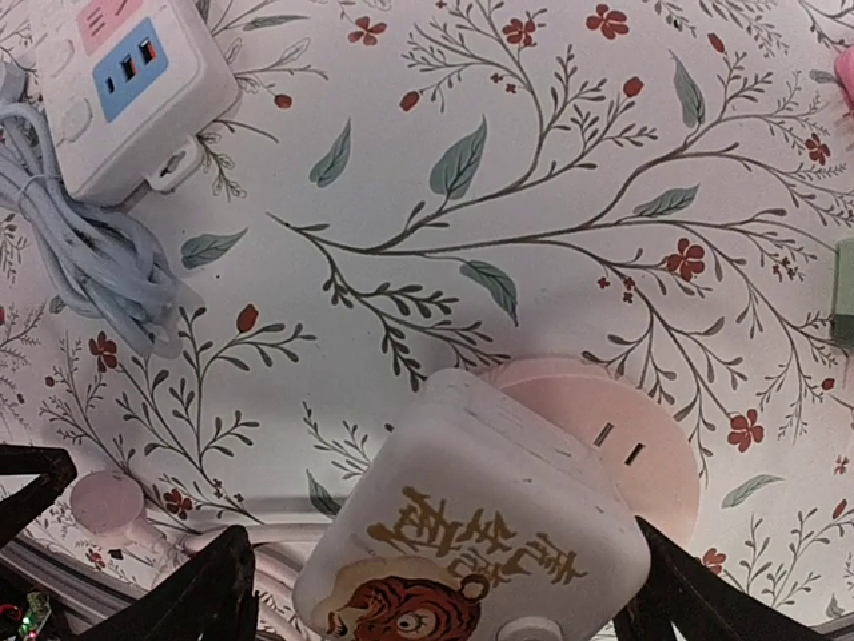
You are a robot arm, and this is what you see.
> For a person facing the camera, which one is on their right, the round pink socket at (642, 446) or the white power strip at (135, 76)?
the white power strip
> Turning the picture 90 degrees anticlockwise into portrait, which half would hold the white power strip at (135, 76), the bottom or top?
bottom
